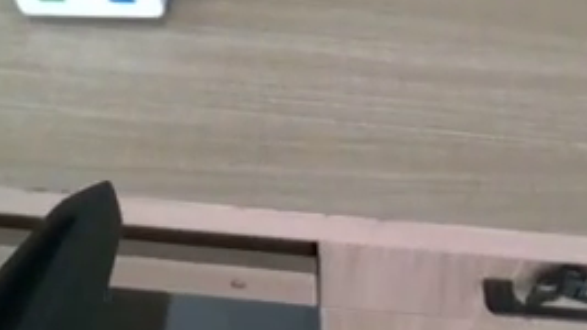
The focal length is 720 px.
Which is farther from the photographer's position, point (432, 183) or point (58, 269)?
point (432, 183)

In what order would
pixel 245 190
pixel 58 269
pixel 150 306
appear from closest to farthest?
pixel 58 269, pixel 245 190, pixel 150 306

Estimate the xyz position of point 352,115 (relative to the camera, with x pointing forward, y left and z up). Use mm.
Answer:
(430, -36, 29)

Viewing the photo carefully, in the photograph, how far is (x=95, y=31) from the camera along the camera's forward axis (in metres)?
0.476

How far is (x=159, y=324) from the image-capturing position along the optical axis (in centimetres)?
110.9

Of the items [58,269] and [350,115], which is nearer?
[58,269]

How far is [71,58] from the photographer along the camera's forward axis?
0.462 meters

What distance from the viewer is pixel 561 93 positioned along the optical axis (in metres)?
0.438

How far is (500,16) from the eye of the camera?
0.479 m

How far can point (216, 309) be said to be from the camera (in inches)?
44.46

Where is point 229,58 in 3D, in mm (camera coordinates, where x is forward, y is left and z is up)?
(460, 39, 65)

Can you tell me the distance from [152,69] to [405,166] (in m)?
0.168

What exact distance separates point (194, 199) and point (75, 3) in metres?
0.163

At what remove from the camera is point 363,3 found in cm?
49.0

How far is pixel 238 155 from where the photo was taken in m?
0.414

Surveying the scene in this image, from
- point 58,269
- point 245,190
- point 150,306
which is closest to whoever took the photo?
point 58,269

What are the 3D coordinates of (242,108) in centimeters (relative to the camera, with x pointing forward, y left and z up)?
(43.5, 2.9, 3.2)

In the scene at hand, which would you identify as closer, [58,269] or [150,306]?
[58,269]

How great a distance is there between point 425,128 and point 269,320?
0.747 meters

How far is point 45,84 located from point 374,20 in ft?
0.687

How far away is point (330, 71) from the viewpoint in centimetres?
45.2

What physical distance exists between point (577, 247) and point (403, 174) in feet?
0.339

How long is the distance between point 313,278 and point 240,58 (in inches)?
5.90
